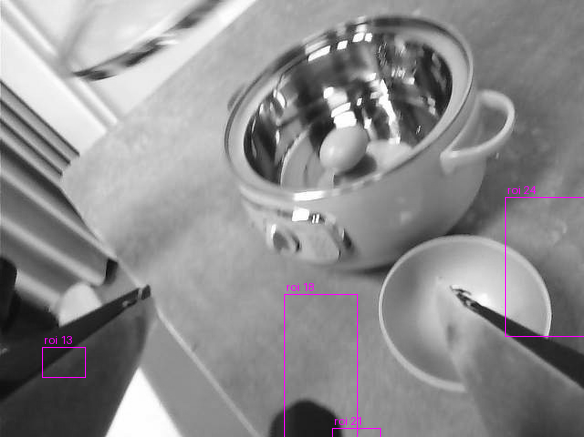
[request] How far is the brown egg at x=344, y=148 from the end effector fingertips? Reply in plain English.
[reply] Right now, the brown egg at x=344, y=148 is 0.304 m from the gripper tips.
